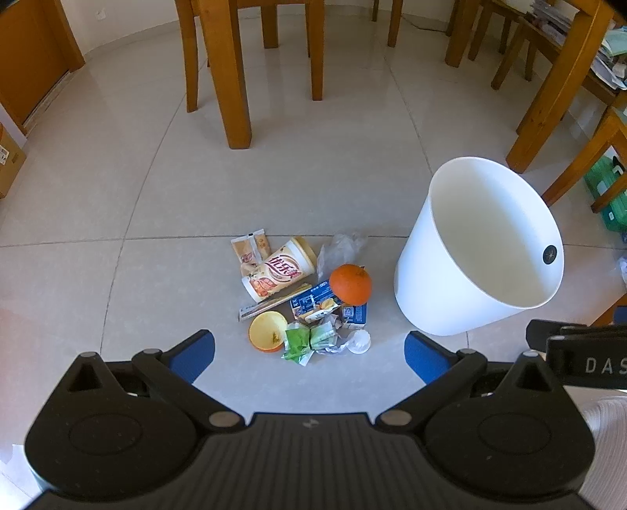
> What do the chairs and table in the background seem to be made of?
Wood
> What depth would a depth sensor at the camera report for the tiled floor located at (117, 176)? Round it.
I'd estimate 0.63 metres.
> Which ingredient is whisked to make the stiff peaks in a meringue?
Egg whites
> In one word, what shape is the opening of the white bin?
Round
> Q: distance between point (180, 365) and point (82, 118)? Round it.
I get 1.20 metres.
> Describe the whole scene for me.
A small pile of rubbish, including a paper cup and some wrappers, lies on a pale tiled floor with a round orange object among it. An empty-looking white bin stands to the right of the pile, and table and chair legs are visible behind. The black gripper with blue pads reaches in from the bottom of the photo.
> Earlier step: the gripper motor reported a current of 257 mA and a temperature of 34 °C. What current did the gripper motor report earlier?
The gripper motor reported a current of 257 mA.
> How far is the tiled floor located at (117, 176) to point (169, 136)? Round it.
Looks like 0.18 metres.
